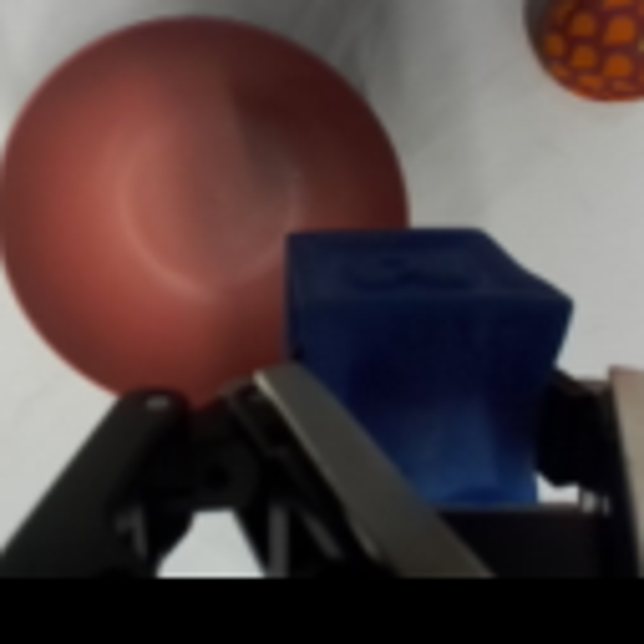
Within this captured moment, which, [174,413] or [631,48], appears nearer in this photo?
[174,413]

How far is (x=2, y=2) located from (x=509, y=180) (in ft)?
0.849

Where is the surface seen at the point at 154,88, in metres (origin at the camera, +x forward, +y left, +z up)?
(0.266, 0.076, 0.106)

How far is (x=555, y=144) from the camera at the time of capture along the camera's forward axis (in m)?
0.309

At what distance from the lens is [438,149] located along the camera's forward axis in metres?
0.305

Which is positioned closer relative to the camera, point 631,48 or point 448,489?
point 448,489

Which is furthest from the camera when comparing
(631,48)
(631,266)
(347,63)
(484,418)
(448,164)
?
(631,266)

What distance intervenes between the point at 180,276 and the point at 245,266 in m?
0.035

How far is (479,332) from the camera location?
5.13 inches

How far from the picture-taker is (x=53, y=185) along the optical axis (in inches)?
10.42

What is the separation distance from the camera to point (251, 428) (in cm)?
10.5

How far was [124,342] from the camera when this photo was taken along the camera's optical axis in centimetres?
29.8

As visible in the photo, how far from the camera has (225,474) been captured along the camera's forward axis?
0.110 m

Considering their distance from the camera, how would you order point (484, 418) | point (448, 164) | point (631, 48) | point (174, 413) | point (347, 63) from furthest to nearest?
point (448, 164), point (347, 63), point (631, 48), point (484, 418), point (174, 413)

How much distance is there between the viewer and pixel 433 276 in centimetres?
13.7

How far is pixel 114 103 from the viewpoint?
0.261 metres

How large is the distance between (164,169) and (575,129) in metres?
0.206

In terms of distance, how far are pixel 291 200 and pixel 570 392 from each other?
20.4 centimetres

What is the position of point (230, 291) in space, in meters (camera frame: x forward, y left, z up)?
(0.327, 0.049, 0.017)

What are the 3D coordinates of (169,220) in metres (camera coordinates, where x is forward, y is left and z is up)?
(0.308, 0.079, 0.052)

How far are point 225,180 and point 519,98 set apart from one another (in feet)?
0.492

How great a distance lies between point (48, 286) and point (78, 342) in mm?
30
